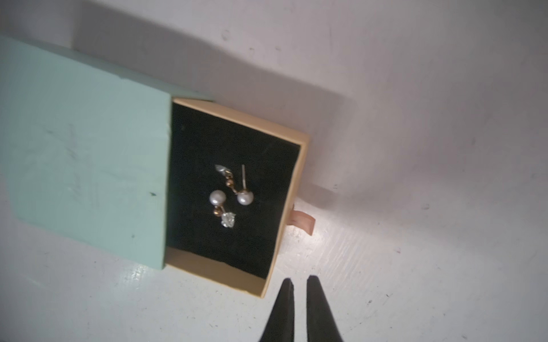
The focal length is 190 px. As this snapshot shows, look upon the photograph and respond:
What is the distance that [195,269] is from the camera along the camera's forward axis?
124 mm

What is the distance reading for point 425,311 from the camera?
0.134m

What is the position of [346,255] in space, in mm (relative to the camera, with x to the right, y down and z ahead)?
(46, 51, 129)

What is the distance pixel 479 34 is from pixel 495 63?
0.049 feet

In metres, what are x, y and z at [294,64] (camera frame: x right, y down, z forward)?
(0.008, -0.052, 0.098)

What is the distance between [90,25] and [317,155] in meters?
0.142

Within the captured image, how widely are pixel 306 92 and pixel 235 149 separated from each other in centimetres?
4.8

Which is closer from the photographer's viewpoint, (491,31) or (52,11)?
(491,31)

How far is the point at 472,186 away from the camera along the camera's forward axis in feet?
0.347

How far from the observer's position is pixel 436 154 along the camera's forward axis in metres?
0.103

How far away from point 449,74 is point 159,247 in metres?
0.174

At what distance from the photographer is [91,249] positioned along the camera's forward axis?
0.160 meters

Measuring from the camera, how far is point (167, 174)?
97mm

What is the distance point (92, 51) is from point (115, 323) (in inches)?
8.75

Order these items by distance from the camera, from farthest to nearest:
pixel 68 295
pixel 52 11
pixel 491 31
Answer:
pixel 68 295
pixel 52 11
pixel 491 31

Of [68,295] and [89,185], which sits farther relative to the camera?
[68,295]

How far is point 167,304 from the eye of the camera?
0.553 feet

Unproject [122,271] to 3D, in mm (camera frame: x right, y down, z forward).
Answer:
(-134, 78, 164)

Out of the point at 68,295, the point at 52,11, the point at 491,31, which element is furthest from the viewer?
the point at 68,295

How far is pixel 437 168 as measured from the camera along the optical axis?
4.14 inches

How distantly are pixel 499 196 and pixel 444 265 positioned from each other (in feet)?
0.161

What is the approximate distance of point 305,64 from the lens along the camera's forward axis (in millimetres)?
97

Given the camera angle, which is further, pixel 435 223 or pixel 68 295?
pixel 68 295
